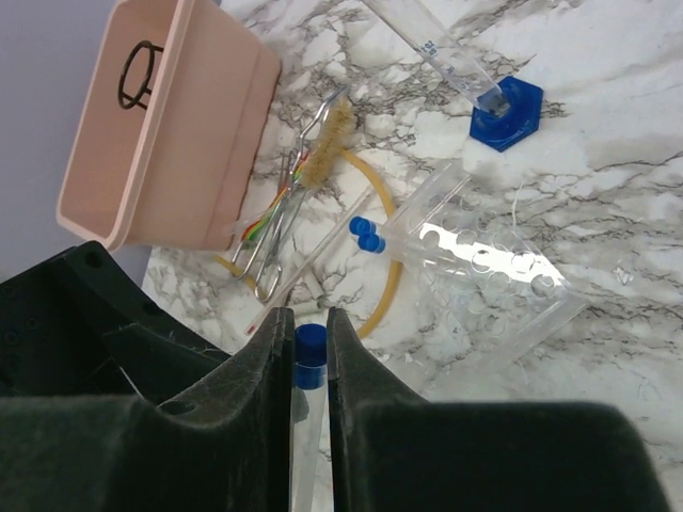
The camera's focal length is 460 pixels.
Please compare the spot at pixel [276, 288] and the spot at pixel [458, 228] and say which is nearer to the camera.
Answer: The spot at pixel [458, 228]
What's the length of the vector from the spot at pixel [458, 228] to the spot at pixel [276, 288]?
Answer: 206 mm
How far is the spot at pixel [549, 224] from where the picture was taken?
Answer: 314 mm
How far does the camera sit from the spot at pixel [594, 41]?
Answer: 316 mm
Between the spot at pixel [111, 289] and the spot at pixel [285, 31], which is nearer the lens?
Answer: The spot at pixel [111, 289]
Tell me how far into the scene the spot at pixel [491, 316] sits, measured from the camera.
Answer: 329 mm
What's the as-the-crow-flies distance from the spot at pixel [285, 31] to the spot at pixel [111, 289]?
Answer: 471 mm
